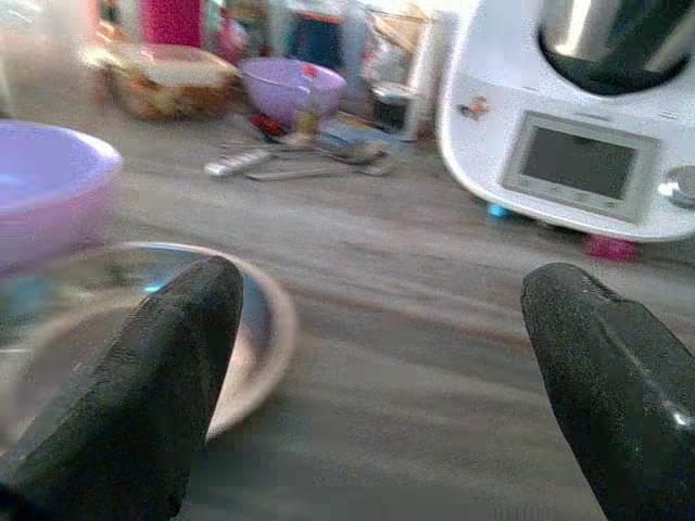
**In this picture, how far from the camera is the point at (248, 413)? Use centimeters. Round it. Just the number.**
19

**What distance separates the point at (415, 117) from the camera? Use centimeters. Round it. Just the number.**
61

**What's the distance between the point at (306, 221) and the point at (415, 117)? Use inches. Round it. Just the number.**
13

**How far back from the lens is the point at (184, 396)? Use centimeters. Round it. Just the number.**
7

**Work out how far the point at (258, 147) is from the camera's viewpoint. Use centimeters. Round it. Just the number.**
49

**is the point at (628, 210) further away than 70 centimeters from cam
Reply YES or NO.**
NO

